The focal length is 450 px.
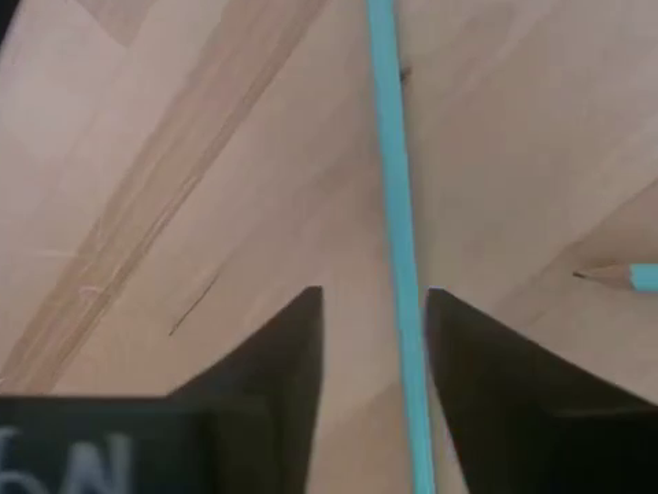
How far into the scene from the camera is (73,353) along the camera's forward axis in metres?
0.197

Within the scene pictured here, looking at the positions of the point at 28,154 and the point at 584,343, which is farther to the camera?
the point at 28,154

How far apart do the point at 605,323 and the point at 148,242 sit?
154 mm

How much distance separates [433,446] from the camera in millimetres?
151

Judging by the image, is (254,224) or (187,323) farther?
(187,323)

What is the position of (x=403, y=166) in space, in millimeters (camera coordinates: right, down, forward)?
(22, -24, 130)

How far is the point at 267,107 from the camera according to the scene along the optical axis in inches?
5.45

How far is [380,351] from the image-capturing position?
148 millimetres

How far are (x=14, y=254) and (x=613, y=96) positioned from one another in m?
0.230

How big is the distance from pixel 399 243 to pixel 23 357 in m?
0.191

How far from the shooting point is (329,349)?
0.154 m

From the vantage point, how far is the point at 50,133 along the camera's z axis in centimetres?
17.0

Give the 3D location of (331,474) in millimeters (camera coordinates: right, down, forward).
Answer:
(1, 87, 168)

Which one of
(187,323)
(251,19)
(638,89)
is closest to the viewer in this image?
(638,89)

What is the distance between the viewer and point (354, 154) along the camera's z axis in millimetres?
133

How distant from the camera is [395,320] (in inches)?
5.64

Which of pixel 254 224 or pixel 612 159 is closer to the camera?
pixel 612 159

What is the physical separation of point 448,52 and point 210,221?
0.094 metres

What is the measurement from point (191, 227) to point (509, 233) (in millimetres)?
107

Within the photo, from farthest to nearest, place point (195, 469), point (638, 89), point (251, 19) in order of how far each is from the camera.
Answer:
point (251, 19) → point (638, 89) → point (195, 469)

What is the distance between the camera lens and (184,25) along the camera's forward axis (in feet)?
0.461

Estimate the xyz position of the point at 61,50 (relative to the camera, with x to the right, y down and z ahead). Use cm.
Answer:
(-9.7, -7.2, 15.8)

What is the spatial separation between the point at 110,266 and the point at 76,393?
73 millimetres
